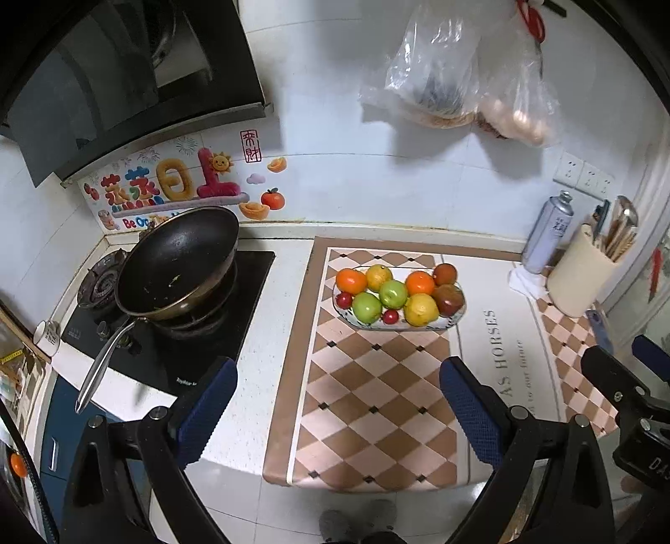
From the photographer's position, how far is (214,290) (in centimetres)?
43.0

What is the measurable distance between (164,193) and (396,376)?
0.767 metres

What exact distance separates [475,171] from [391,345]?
430mm

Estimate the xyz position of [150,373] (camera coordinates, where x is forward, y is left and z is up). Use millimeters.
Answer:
(418, 399, -192)

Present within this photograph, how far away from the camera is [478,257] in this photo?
0.616 m

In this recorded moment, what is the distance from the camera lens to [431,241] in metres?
0.642

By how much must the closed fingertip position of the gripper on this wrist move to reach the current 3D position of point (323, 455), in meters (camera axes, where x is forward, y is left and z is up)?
(0.208, 0.020, -0.234)

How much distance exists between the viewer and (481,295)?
533 mm

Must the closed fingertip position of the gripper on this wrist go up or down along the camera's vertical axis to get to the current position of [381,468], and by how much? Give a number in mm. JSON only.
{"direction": "down", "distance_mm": 252}

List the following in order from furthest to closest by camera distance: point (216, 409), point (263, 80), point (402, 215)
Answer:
point (402, 215) > point (263, 80) > point (216, 409)

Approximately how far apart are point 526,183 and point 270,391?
28.75 inches

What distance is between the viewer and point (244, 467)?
31.9cm

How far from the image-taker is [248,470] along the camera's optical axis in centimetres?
31.6

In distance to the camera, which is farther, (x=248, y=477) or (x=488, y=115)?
(x=248, y=477)

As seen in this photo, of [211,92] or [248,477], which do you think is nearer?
[211,92]

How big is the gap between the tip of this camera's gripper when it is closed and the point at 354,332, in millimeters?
364

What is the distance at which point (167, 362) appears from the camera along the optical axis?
43.9 cm

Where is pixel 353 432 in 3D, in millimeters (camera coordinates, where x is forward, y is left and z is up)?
(363, -27, -238)

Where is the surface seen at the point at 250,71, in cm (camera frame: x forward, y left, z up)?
(28.9, 13.9, 34.1)

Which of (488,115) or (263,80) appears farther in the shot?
(263,80)

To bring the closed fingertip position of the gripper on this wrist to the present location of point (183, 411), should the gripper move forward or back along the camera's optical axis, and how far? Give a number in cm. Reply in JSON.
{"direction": "back", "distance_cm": 6.2}

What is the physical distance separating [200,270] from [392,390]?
479 millimetres

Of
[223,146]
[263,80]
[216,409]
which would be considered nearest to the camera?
[216,409]

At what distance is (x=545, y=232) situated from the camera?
18.92 inches

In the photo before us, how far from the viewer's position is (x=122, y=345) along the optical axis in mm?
448

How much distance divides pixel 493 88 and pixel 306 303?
572mm

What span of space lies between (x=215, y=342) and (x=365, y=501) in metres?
0.938
